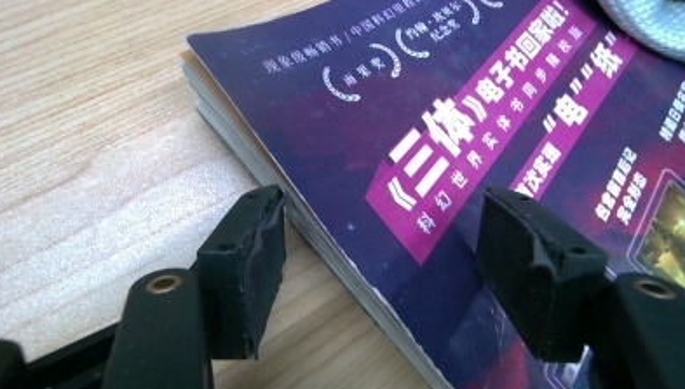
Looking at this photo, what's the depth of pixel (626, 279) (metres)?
0.062
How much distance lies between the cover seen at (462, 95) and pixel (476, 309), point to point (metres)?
0.070
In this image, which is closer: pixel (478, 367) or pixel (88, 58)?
pixel (478, 367)
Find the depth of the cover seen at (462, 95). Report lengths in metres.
0.125
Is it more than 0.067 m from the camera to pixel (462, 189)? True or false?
True.
